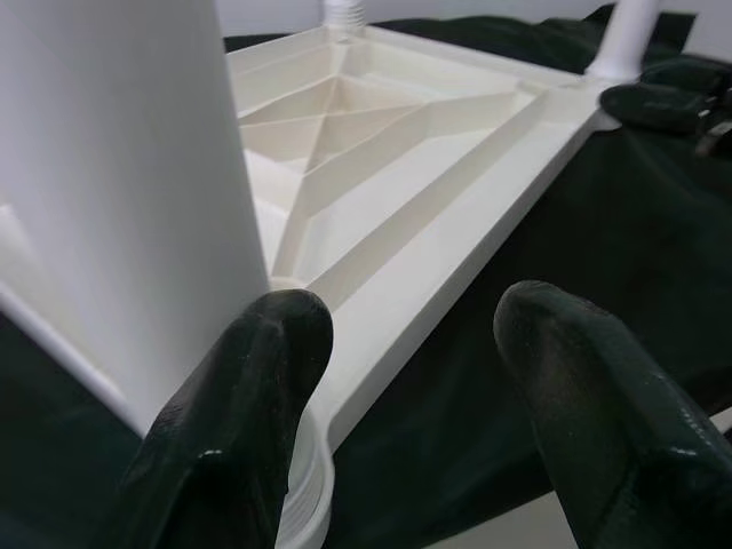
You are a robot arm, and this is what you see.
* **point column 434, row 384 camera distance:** 8 inches.
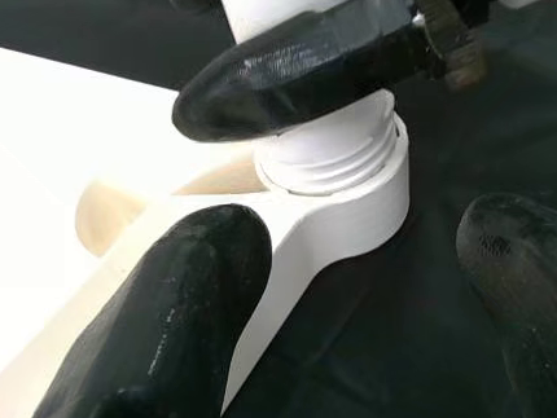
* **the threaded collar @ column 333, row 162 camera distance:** 7 inches.
